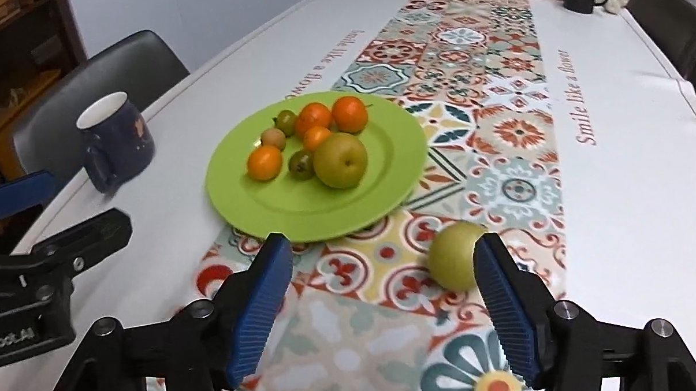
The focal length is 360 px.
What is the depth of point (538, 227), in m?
0.277
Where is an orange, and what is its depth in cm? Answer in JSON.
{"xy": [350, 114], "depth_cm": 36.7}
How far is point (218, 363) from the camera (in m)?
0.060
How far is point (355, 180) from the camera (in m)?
0.308
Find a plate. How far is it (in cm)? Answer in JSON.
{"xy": [305, 210], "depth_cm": 30.3}
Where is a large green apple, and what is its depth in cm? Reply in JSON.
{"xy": [341, 158], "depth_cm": 29.8}
